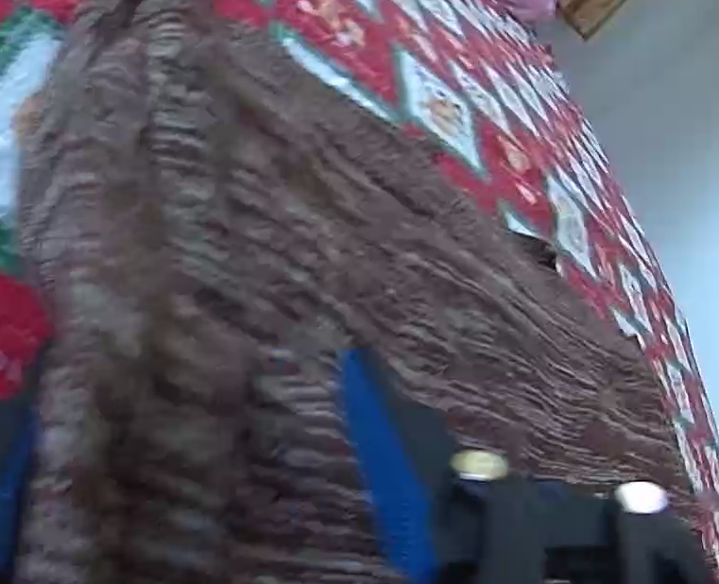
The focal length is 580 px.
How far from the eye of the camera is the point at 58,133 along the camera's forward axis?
12.1cm

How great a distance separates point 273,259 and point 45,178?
0.063 meters

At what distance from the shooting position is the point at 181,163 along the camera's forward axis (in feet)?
0.463

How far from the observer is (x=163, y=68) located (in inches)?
6.02

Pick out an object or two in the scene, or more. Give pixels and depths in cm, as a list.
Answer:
- garment (316, 279): 16.4 cm

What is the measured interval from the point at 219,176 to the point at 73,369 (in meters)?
0.076

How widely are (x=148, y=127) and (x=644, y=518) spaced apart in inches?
5.50

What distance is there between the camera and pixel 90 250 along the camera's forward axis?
0.105m

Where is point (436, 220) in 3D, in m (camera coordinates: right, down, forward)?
(0.033, -0.029, 0.240)

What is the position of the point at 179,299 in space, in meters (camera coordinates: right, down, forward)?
(-0.038, 0.002, 0.120)

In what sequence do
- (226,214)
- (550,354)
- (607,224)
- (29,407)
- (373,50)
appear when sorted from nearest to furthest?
(29,407) → (226,214) → (550,354) → (373,50) → (607,224)

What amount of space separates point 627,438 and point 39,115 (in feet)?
1.081

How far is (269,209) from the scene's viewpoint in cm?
16.0

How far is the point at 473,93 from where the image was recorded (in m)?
0.486

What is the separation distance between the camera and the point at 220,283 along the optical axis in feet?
0.437

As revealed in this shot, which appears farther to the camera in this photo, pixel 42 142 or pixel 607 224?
pixel 607 224

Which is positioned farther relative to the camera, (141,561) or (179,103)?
(179,103)

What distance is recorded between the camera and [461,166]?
0.345 m
